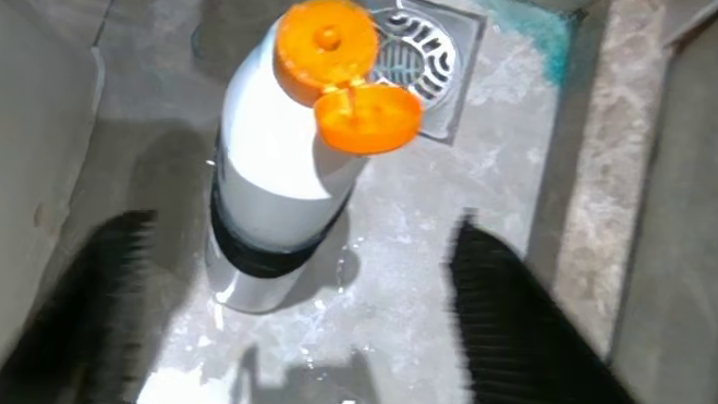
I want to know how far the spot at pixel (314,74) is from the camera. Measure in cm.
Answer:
Around 21.7 centimeters.
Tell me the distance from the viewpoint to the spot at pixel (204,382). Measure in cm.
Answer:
Around 44.0 centimeters.
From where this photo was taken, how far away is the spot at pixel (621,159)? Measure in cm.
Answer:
Around 48.7 centimeters.
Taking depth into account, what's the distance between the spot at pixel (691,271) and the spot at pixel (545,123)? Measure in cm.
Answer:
Around 14.1 centimeters.
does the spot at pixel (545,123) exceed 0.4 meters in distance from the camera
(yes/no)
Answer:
Yes.
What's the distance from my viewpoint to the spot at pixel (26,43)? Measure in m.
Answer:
Around 0.357 meters.
